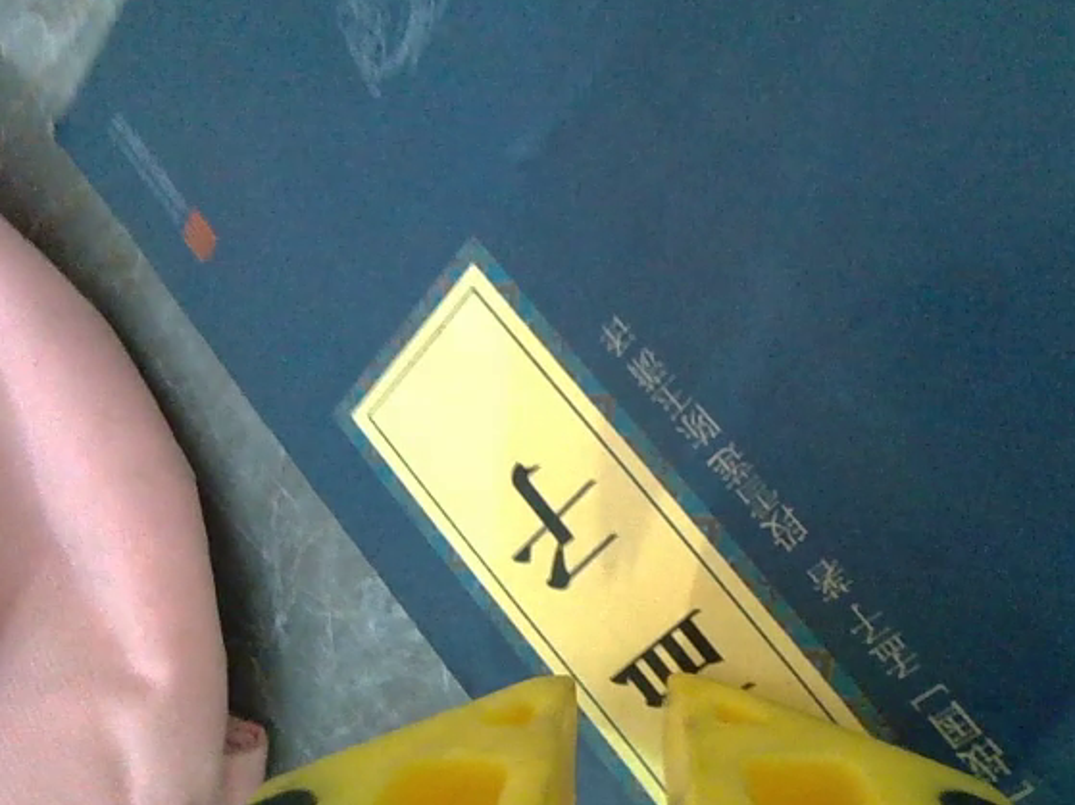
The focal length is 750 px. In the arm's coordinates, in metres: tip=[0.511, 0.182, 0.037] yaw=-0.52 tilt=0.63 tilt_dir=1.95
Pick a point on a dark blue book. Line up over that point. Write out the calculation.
Dark blue book: pixel (866, 264)
Going straight down, the gripper lands at: (659, 685)
Error right in the picture ≈ 0.026 m
Error up in the picture ≈ 0.054 m
Picture right, in the arm's axes = (cos(yaw), sin(yaw)) = (cos(-0.52), sin(-0.52)) = (0.868, -0.497)
Picture up, in the arm's axes = (-sin(yaw), cos(yaw)) = (0.497, 0.868)
Move = error right × picture right + error up × picture up = 0.026 × (0.868, -0.497) + 0.054 × (0.497, 0.868) = (0.049, 0.034) m
Goal = tip + move = (0.511, 0.182) + (0.049, 0.034) = (0.560, 0.216) m
Length of the move = √(0.049² + 0.034²) = 0.060 m
Lined up before the move (within 0.02 m)? 0.060 ≥ 0.02, so no
